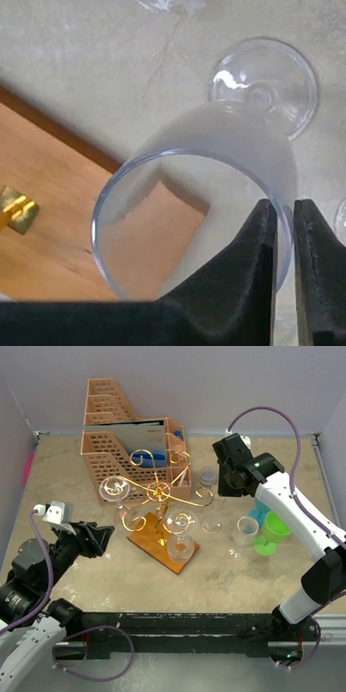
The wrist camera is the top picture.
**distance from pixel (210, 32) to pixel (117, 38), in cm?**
Straight-line distance, pixel (210, 32) to pixel (117, 38): 5.9 cm.

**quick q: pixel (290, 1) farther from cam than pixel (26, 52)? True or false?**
false

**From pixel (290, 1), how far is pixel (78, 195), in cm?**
The 3D distance between pixel (290, 1) and pixel (78, 195) comes to 18.3 cm.

